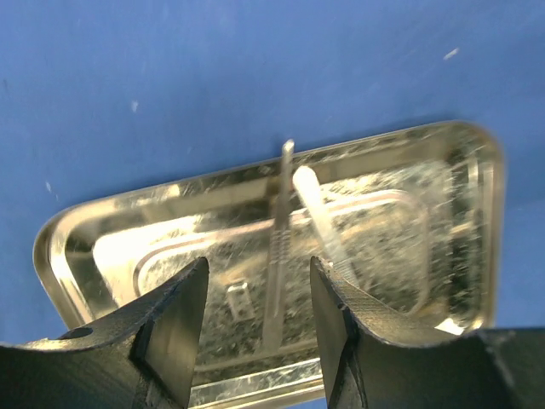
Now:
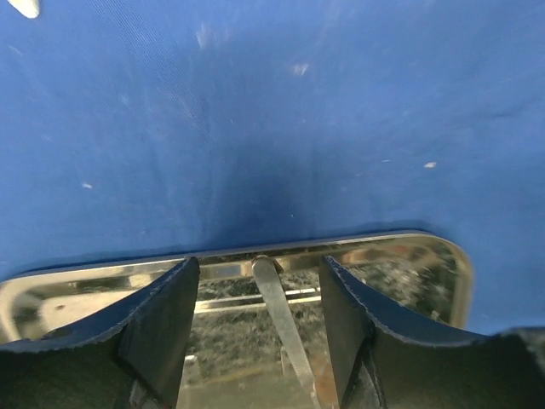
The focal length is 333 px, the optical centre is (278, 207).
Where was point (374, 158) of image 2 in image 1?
[399, 52]
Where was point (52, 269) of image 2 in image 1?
[102, 200]
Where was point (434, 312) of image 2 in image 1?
[469, 210]
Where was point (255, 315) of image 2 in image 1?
[299, 233]
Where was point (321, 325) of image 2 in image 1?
[363, 236]
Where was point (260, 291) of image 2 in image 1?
[303, 205]
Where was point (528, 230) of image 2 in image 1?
out of view
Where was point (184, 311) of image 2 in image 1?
on the gripper
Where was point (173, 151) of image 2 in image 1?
[213, 62]
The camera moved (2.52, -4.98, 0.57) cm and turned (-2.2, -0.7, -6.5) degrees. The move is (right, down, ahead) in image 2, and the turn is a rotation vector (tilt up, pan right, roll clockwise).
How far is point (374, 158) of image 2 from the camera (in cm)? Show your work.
Same point in image 1: (399, 52)
Lens distortion: small
Without the rotation = (399, 52) rotated by (2.2, 0.7, 6.5) degrees = (424, 51)
Shift in y = 51 - 158 = -107 px
Pixels from centre = 51 - 207 = -156 px
Depth = (focal length * move down - pixels from centre * move ahead) / shift = (333 * (-4.98) - (-156) * 0.57) / (-107) = (-1658.34 - (-88.92)) / (-107) = -1569.42 / (-107) = 14.7 cm
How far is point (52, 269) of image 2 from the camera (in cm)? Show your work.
Same point in image 1: (102, 200)
Lens distortion: small
Without the rotation = (102, 200) rotated by (2.2, 0.7, 6.5) degrees = (109, 168)
Shift in y = 168 - 269 = -101 px
Pixels from centre = 168 - 207 = -39 px
Depth = (focal length * move down - pixels from centre * move ahead) / shift = (333 * (-4.98) - (-39) * 0.57) / (-101) = (-1658.34 - (-22.23)) / (-101) = -1636.11 / (-101) = 16.2 cm
